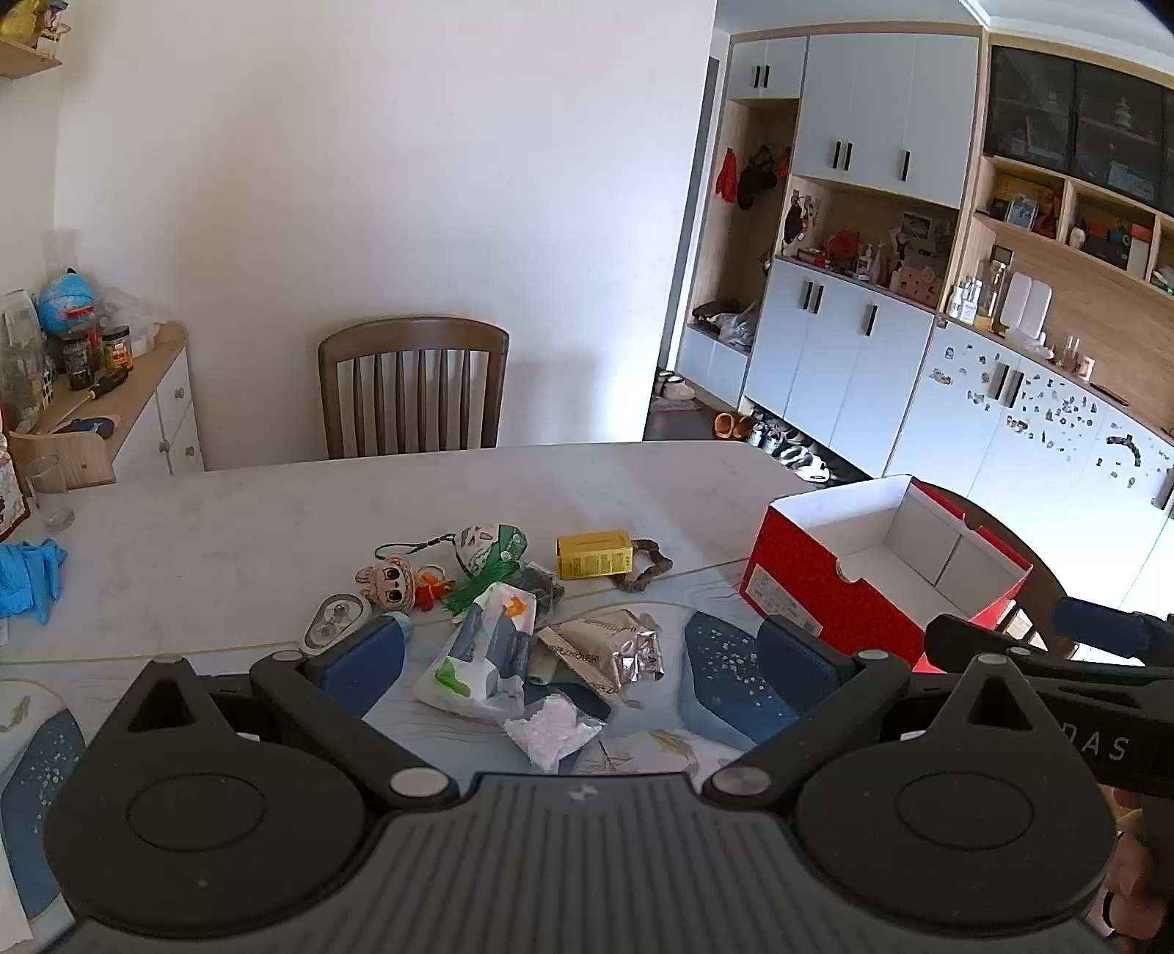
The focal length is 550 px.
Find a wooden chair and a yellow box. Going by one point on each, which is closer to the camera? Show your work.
Wooden chair: at (414, 334), depth ≈ 119.1 cm
Yellow box: at (594, 555), depth ≈ 52.4 cm
Compare the depths: 52.4 < 119.1
Closer to the camera: yellow box
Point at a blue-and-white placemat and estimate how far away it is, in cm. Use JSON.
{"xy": [723, 660], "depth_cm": 46.1}
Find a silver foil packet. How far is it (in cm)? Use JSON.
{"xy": [613, 649], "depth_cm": 44.4}
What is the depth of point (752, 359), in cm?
255.8
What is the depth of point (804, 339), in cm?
227.7
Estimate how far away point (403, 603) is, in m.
0.448
